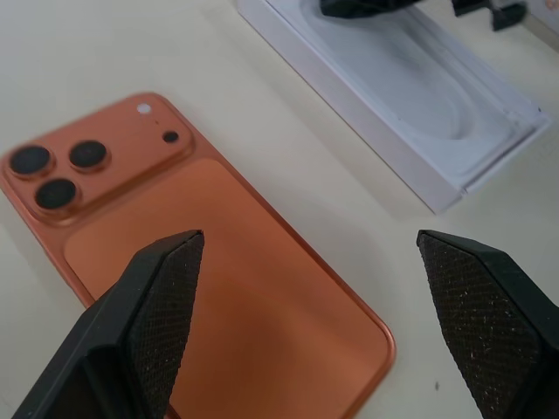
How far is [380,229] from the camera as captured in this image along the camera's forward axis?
17.1 centimetres

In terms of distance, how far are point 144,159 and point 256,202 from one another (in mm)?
50

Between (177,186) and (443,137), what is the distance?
14.5 centimetres

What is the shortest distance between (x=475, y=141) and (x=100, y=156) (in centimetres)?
18.5

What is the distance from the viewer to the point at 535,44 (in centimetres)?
26.4

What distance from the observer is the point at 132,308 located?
6.1 centimetres

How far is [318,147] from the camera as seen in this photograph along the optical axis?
0.613ft

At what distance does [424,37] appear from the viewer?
218 millimetres

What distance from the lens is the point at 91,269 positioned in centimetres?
12.3

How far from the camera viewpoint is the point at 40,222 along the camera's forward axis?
0.127 meters

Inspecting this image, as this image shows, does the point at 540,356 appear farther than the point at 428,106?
No

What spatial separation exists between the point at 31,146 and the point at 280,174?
0.107 metres

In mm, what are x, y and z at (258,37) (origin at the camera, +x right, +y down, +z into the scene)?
(-13, -109, 215)

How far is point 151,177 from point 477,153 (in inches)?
6.41

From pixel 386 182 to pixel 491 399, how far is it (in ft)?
0.425

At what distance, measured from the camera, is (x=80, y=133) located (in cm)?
14.3

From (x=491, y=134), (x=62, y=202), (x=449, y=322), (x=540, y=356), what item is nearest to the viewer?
(x=540, y=356)

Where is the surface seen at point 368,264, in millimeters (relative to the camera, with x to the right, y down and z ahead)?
(41, 25, 160)

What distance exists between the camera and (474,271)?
0.075 meters

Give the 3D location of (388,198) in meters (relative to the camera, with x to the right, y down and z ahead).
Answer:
(0.057, -0.006, 0.181)

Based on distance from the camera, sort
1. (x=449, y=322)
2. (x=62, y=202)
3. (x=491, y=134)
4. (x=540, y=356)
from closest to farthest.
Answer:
1. (x=540, y=356)
2. (x=449, y=322)
3. (x=62, y=202)
4. (x=491, y=134)

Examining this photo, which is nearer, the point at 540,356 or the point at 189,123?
the point at 540,356

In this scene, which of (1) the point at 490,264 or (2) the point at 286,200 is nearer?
(1) the point at 490,264
